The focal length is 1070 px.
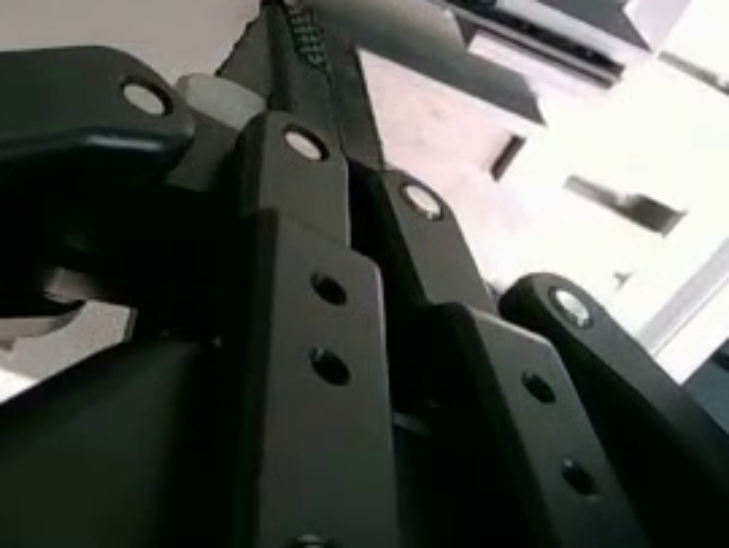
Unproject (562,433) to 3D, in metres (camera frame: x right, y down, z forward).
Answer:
(0.017, 0.013, 0.097)

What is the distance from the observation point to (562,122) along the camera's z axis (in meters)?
0.254

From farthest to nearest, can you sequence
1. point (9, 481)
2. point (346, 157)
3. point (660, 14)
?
point (660, 14), point (346, 157), point (9, 481)

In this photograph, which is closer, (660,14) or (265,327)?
(265,327)

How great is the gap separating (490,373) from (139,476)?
0.035 metres

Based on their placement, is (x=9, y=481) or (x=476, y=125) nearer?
(x=9, y=481)

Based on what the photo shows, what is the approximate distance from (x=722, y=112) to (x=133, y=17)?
14.0 centimetres

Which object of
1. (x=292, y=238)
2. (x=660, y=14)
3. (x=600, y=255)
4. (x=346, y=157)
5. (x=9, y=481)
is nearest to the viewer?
(x=9, y=481)

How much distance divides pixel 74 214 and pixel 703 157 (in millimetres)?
197

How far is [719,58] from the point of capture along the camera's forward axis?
0.254 metres

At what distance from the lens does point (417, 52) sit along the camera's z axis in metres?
0.236

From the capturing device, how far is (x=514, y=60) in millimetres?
216

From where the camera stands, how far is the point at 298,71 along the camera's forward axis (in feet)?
0.496

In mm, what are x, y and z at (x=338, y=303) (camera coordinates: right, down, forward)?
(-2, 3, 98)

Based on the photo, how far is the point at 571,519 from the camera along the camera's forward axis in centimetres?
8.6

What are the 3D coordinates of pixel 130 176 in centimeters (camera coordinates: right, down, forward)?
(-2.5, -1.0, 11.1)

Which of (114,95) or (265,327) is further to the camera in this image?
(114,95)

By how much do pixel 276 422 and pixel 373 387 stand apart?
0.013 metres

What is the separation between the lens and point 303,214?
0.360 ft

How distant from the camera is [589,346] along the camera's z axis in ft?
0.397

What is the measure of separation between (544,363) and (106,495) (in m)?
0.047

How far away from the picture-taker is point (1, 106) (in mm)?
100

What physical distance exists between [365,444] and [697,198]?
215mm
